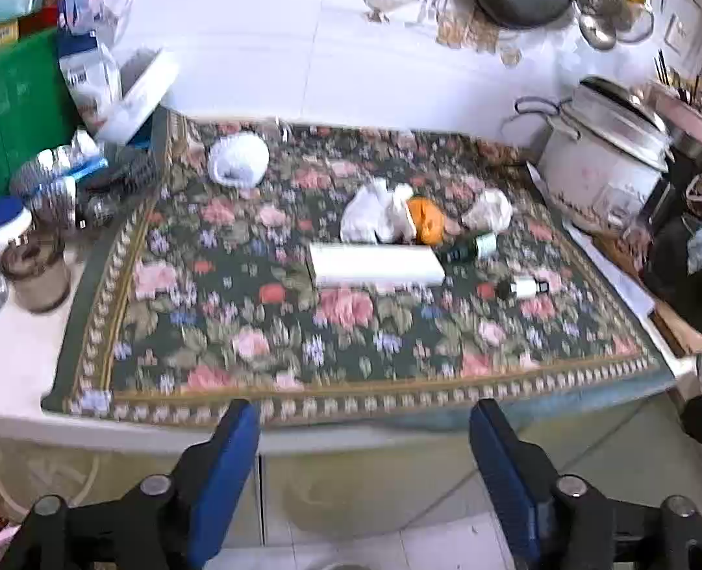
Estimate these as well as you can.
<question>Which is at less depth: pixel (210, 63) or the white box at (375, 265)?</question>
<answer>The white box at (375, 265).</answer>
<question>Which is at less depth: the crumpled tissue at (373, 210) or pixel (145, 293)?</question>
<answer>Pixel (145, 293).</answer>
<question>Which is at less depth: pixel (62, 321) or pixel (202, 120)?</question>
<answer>Pixel (62, 321).</answer>
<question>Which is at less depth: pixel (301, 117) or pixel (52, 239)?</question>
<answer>Pixel (52, 239).</answer>
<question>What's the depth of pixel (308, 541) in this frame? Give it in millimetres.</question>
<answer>768 millimeters.</answer>
